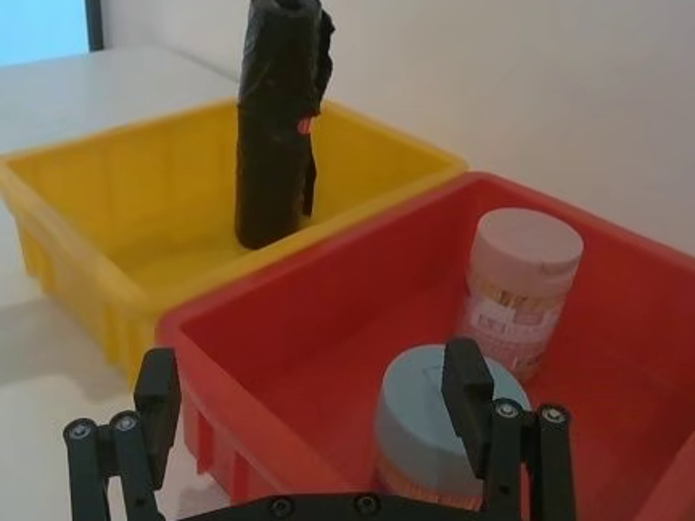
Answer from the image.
Operator: How far off is the red bin at (670,370) from the roll at (282,116)?
Robot: Approximately 24.9 cm
Operator: What is the Euclidean distance between the point at (562,478) and the grey-lidded jar at (425,422)?
Robot: Approximately 6.6 cm
Operator: Judging by depth only, is the roll at (282,116) nearer to the viewer than the point at (132,211)? Yes or no?
Robot: Yes
Operator: Which sits in front relative to the camera, the red bin at (670,370) or the pink-lidded jar at (520,282)?
Robot: The pink-lidded jar
Operator: Tell me the distance between the camera and the grey-lidded jar at (425,422).
Robot: Approximately 20.6 cm
Operator: depth from camera for the point at (472,50)
Robot: Approximately 47.1 cm
Operator: What's the z-distance of the point at (502,491) from the camera?
Robot: Approximately 14.0 cm
Operator: Compute the depth of the point at (562,478) in camera coordinates.
Robot: Approximately 14.4 cm
